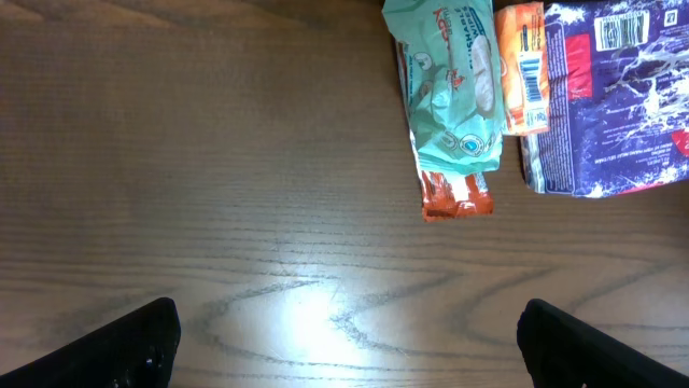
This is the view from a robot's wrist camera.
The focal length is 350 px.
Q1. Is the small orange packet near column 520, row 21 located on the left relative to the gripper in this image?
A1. nope

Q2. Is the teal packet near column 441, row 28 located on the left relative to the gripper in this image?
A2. nope

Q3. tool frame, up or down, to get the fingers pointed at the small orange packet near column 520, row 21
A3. up

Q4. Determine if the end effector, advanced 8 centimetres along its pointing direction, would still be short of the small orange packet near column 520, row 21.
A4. yep

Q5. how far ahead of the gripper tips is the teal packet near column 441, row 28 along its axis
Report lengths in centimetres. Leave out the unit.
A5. 12.7

